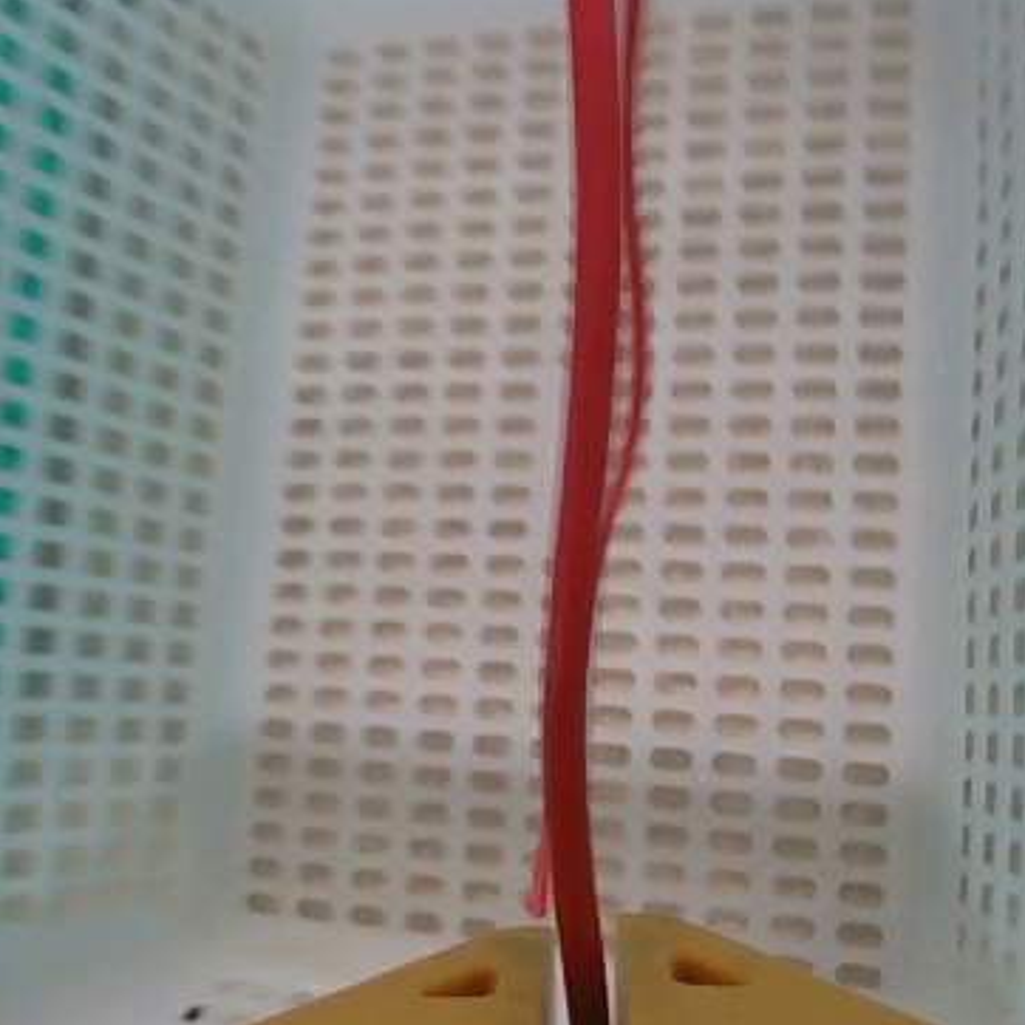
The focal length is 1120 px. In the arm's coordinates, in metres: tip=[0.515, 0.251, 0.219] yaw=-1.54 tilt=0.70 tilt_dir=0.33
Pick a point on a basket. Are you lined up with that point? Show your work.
Basket: pixel (49, 465)
Where the gripper would land, going straight down: (777, 852)
Gap right in the image ≈ -0.170 m
Gap up in the image ≈ 0.093 m
Image right, in the arm's axes = (cos(yaw), sin(yaw)) = (cos(-1.54), sin(-1.54)) = (0.031, -1.000)
Image up, in the arm's axes = (-sin(yaw), cos(yaw)) = (1.000, 0.031)
Move = gap right · image right + gap up · image up = -0.170 · (0.031, -1.000) + 0.093 · (1.000, 0.031) = (0.088, 0.173) m
New position = tip + move = (0.515, 0.251) + (0.088, 0.173) = (0.603, 0.424) m
Length of the move = √(0.088² + 0.173²) = 0.194 m
Lined up (within 0.02 m)? 0.194 ≥ 0.02, so no
